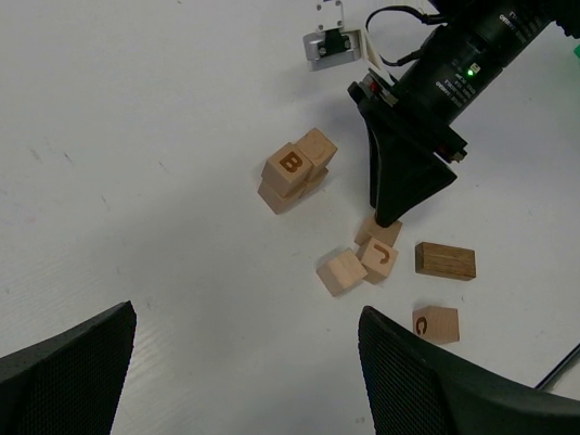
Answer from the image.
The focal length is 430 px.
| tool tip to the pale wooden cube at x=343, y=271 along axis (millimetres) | 156 |
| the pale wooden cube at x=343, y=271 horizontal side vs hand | right |
